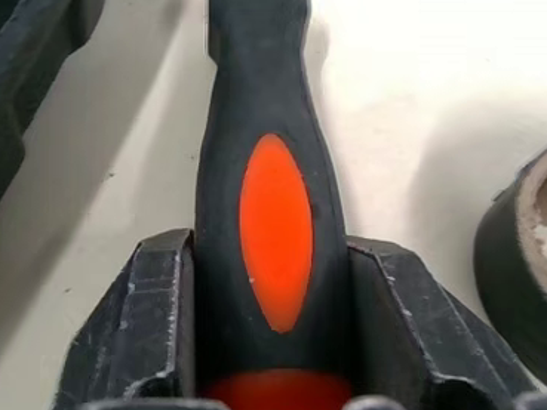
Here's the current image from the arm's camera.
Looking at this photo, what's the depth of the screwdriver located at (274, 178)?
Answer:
10.1 centimetres
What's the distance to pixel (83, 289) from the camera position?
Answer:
9.9 centimetres
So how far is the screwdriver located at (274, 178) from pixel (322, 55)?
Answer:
4.5 centimetres
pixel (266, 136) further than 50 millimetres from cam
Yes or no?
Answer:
yes
